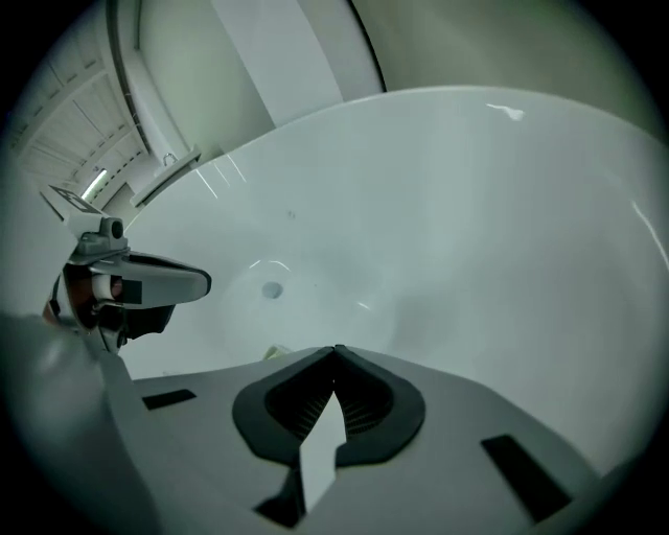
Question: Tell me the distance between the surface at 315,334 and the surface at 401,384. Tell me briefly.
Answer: Estimated: 0.425 m.

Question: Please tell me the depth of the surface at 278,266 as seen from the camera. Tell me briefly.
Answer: 0.579 m.

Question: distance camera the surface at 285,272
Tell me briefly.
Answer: 0.564 m from the camera.

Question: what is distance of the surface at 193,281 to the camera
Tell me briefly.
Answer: That's 0.120 m.

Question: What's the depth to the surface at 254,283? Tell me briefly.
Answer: The surface at 254,283 sits about 0.580 m away.

